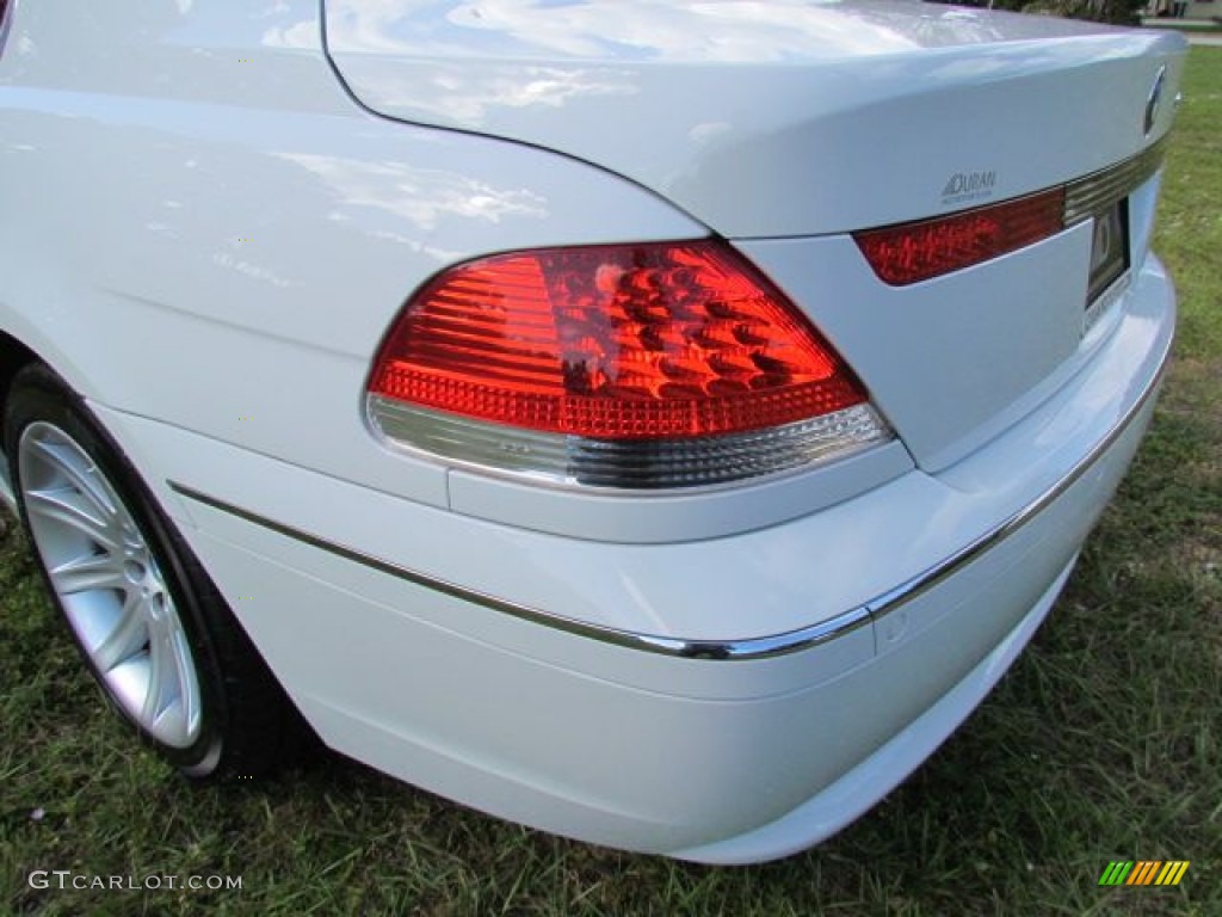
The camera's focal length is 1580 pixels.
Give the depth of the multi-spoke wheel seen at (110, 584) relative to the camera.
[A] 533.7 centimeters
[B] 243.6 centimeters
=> [B] 243.6 centimeters
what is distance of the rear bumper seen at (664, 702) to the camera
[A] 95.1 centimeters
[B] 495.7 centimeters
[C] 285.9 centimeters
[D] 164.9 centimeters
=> [D] 164.9 centimeters
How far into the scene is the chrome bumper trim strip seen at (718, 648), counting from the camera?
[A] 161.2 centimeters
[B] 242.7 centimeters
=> [A] 161.2 centimeters
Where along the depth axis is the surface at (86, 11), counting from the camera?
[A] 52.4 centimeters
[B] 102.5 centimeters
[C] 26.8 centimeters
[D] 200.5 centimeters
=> [D] 200.5 centimeters
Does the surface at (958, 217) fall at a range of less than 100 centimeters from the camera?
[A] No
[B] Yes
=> [A] No
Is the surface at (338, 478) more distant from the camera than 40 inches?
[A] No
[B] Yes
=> [B] Yes
